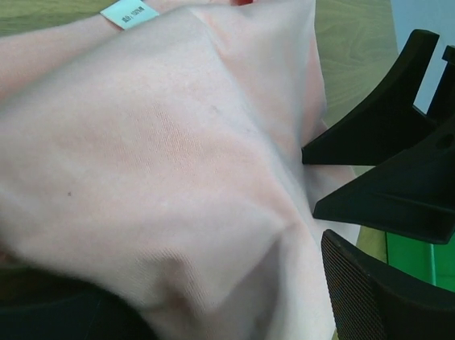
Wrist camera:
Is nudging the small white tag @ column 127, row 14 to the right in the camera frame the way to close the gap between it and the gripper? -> Yes.
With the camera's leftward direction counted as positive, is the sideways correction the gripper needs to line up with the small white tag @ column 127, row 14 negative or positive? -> Positive.
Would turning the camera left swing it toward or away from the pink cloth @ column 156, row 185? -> Toward.
